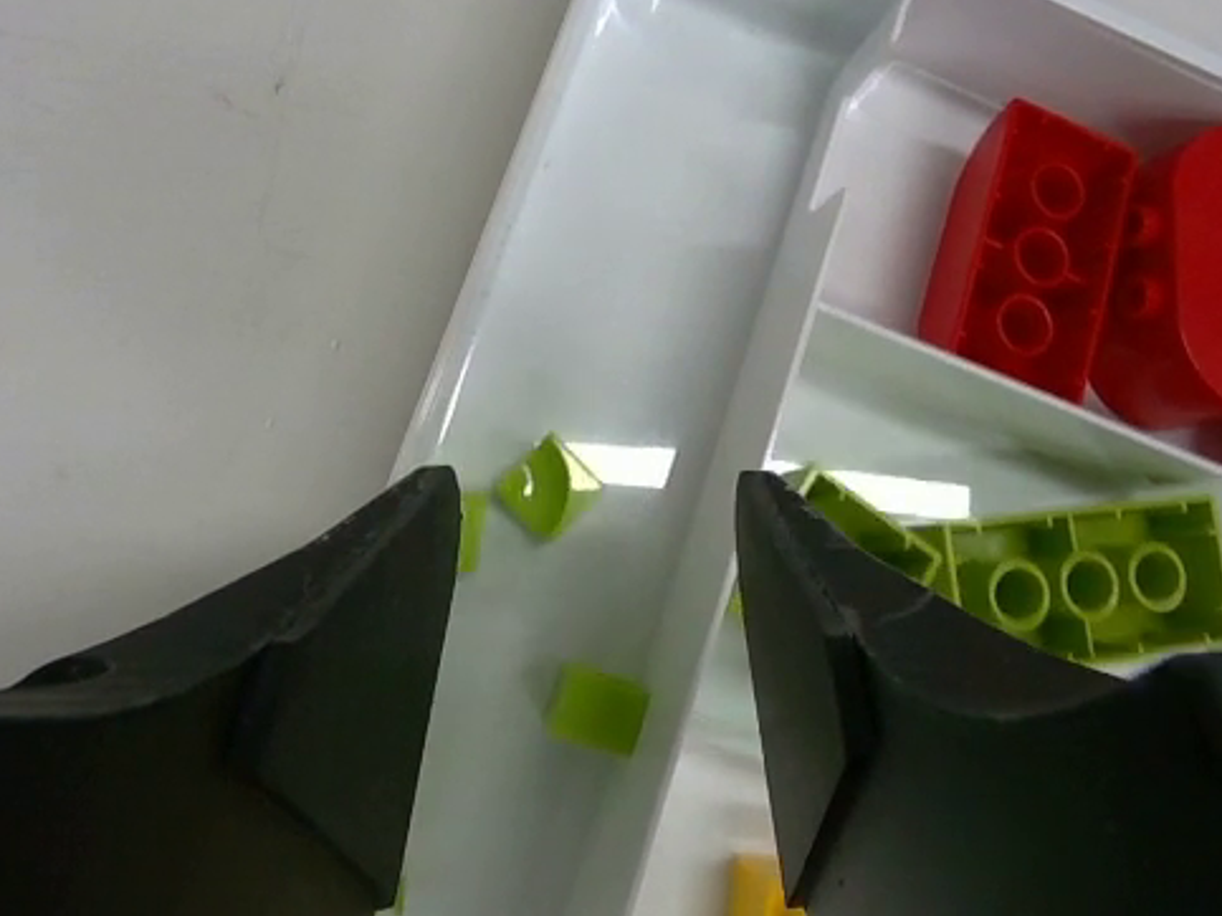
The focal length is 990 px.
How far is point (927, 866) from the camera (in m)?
0.061
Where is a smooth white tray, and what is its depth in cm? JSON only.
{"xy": [780, 67], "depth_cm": 23.0}
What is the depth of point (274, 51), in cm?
21.1
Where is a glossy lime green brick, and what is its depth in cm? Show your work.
Position in the image: (600, 709)
Edges: (555, 696), (642, 723)
Span in the image = sqrt((642 - 555)^2 + (723 - 696)^2) = 91 px
Actual span: about 1.7 cm
Depth = focal length * actual span / span in the image = 990 * 1.7 / 91 = 18.5 cm
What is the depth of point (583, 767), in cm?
19.5
